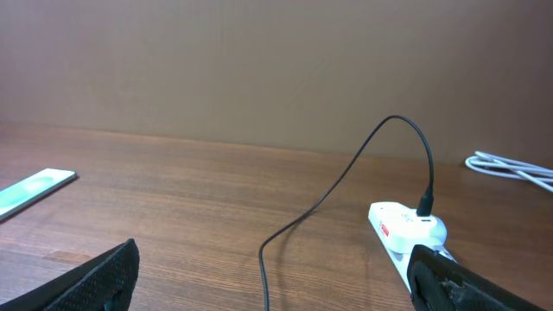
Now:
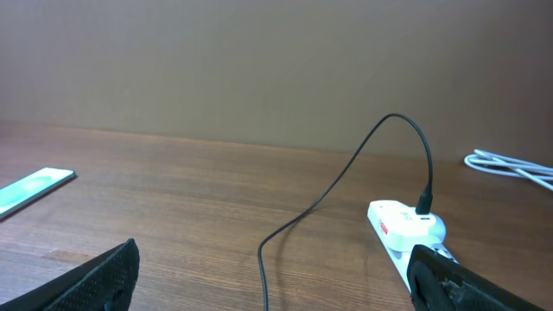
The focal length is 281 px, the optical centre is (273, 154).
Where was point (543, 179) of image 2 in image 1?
[544, 181]
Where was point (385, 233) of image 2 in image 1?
[386, 235]
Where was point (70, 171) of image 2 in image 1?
[71, 172]
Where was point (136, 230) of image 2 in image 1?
[138, 231]
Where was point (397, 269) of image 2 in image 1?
[398, 271]
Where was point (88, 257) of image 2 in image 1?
[89, 257]
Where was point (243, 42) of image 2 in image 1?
[244, 44]
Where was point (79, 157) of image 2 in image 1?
[80, 158]
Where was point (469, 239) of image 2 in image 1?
[470, 241]
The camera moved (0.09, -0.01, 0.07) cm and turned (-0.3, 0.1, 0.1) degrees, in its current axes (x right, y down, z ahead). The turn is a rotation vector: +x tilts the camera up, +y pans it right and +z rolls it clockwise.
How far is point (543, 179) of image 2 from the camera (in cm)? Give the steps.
In image 1: (544, 181)
Lens distortion: small
Without the rotation = (544, 181) rotated by (0.3, -0.1, -0.1) degrees = (543, 179)
Shift in x = 543 - 543 = 0 px, too small to triangulate
Depth by eye ~ 51.9 cm
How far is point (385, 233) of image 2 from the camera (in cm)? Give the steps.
In image 1: (386, 235)
Lens distortion: small
Without the rotation = (386, 235) rotated by (0.3, -0.1, -0.1) degrees = (385, 233)
Shift in x = 385 - 385 = 0 px, too small to triangulate
Depth by eye ~ 32.6 cm
